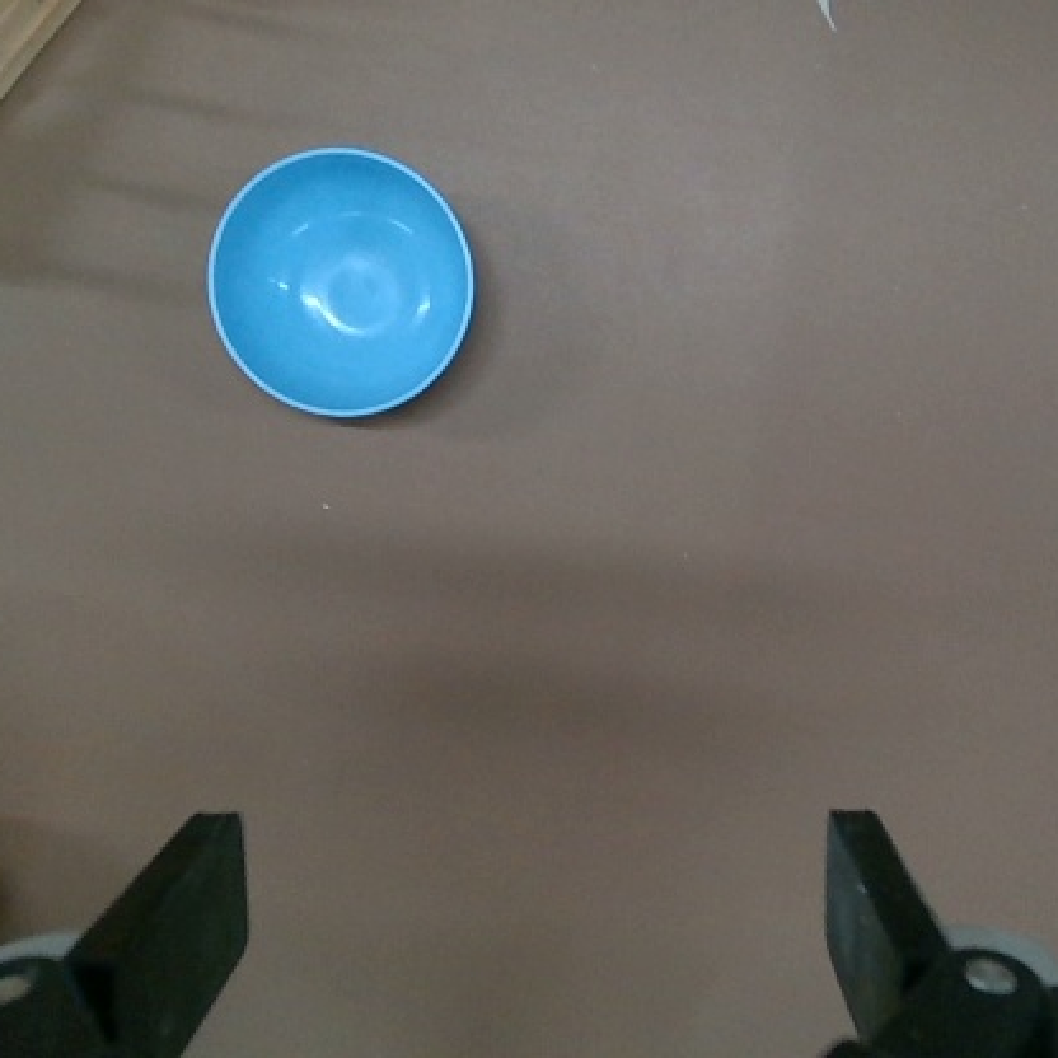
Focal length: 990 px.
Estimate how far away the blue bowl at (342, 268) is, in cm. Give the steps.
Real span ≈ 13.6 cm
Edges: (340, 148), (340, 415)
Apparent span = 415 - 148 = 267 px
Distance from the camera = focal length * real span / apparent span = 990 * 13.6 / 267 = 50.4 cm
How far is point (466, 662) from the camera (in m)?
0.572
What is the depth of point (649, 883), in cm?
58.8
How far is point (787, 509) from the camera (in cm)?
56.5
